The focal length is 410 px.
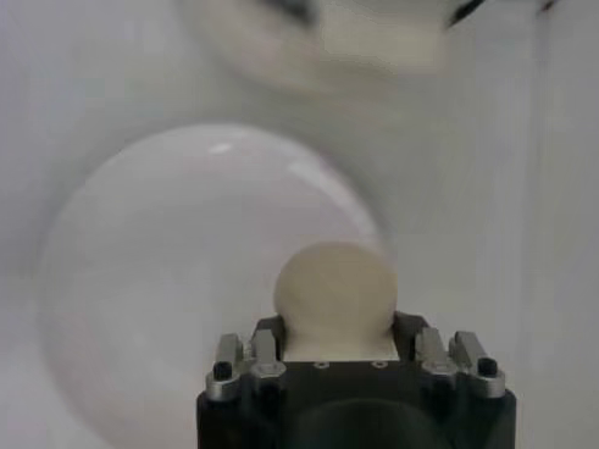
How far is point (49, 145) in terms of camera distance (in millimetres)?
362

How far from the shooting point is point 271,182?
0.396 m

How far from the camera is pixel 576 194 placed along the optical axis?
493 mm

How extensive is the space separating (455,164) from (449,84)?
0.092 metres

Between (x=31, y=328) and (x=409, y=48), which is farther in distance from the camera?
(x=31, y=328)

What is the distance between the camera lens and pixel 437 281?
0.448m

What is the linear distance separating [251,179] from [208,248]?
7.7cm

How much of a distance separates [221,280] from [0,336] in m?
0.184

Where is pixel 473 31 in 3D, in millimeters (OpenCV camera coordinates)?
(207, -229, 468)

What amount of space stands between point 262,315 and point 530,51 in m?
0.451

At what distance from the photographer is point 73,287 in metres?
0.351

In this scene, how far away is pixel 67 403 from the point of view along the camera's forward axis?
340 millimetres

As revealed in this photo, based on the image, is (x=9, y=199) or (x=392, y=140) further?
(x=392, y=140)

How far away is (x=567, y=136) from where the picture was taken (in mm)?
491

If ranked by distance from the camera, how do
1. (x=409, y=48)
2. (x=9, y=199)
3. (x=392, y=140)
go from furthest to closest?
(x=392, y=140), (x=9, y=199), (x=409, y=48)

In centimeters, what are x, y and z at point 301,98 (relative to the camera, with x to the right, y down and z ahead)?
(0.3, -12.9, 41.7)

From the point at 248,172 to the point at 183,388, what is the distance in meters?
0.210

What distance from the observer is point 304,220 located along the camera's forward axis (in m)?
0.406

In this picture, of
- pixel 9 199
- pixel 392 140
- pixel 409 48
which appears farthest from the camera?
pixel 392 140

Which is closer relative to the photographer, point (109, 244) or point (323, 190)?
point (109, 244)

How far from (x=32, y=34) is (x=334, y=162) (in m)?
0.291

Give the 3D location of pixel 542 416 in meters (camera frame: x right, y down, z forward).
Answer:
(0.300, 0.237, 0.475)

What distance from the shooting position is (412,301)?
44.1cm
